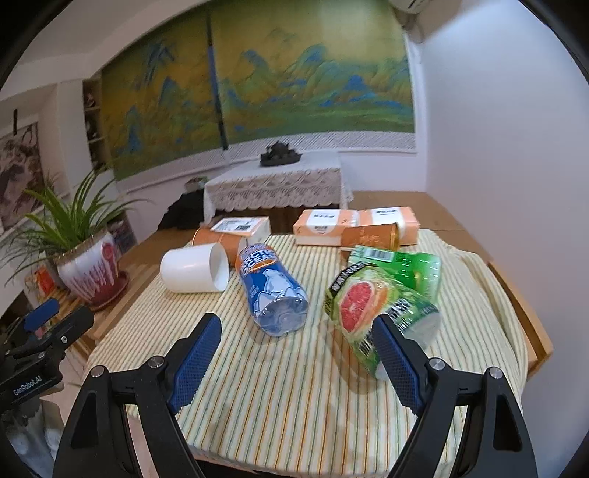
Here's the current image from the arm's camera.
Prompt: How far is the green grapefruit bottle at (375, 309) from where the picture was taken?
a. 176 mm b. 89 mm
Response: a.

Prompt: Quick one: depth of the cup at (194, 273)?
a. 303 mm b. 155 mm
Response: a.

Prompt: Compared with point (114, 171), is point (217, 196) closer to the camera?
a. No b. Yes
Response: b.

Prompt: please estimate depth for point (415, 231)
a. 360 mm b. 209 mm
Response: a.

Prompt: How far is point (461, 408) from where the picture was taken?
a. 137 mm b. 236 mm
Response: a.

Prompt: How much distance separates the camera from point (209, 75)?
a. 483 mm b. 2157 mm c. 1310 mm d. 795 mm
Response: c.

Prompt: How far into the scene is point (415, 138), counting from the camera?
a. 830 mm b. 1398 mm
Response: b.

